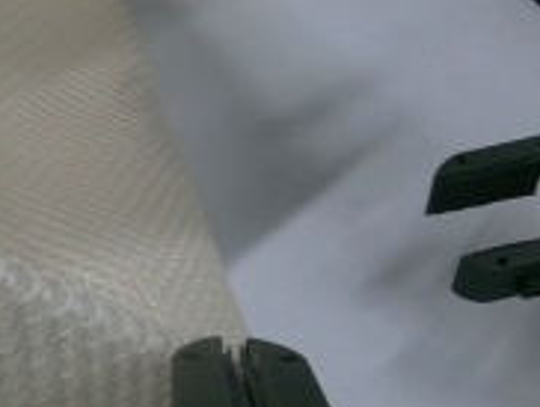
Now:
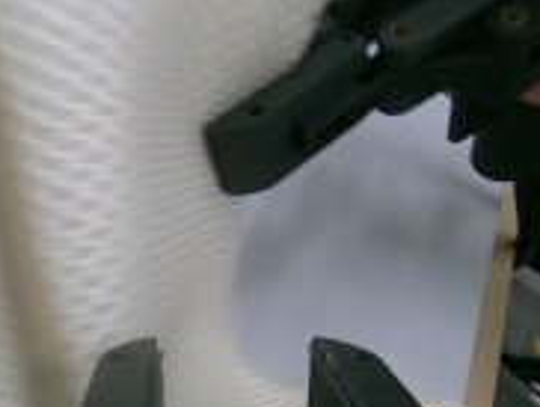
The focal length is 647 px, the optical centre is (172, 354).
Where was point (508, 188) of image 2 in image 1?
out of view
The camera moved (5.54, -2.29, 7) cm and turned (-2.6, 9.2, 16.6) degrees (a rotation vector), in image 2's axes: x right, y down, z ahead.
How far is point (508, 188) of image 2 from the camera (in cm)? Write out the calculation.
Match in image 1: out of view, so can't triangulate
Estimated depth: about 31.1 cm
